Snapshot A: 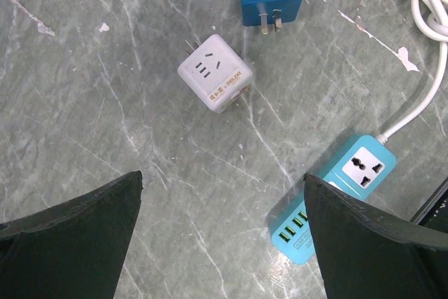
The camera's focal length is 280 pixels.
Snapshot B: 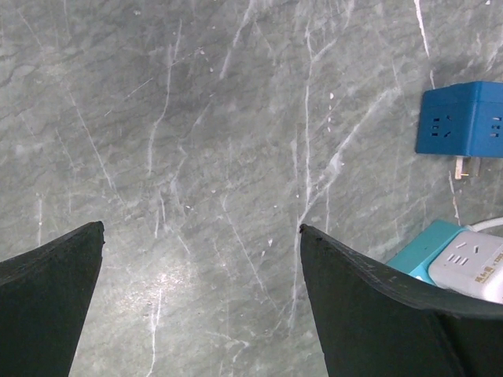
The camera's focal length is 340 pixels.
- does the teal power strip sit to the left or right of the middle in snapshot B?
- right
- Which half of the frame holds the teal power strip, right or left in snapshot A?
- right
